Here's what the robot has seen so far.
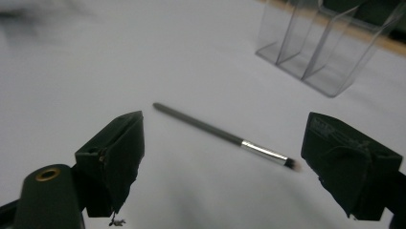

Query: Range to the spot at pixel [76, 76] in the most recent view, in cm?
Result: 25.8
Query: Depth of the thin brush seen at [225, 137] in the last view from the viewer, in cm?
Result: 20.1
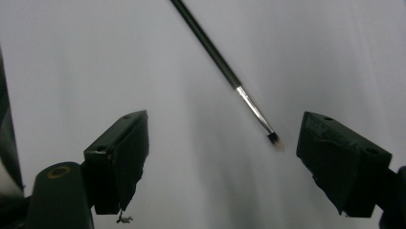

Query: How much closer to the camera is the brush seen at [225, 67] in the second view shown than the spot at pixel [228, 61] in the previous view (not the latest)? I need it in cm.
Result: 13.3
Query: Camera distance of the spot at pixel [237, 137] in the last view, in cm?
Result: 15.6
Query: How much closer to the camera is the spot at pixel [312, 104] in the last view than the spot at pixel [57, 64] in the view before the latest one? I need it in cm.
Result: 12.1
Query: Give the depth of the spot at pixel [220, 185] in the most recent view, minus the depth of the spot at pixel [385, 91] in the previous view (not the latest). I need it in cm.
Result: -10.3
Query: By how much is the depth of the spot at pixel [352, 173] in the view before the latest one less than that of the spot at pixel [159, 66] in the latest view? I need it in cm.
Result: 9.5
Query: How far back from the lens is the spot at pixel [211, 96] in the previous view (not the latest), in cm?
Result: 24.0
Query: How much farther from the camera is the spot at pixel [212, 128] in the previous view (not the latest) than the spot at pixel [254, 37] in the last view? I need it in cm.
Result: 4.7
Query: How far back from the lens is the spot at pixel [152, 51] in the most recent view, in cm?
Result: 16.4
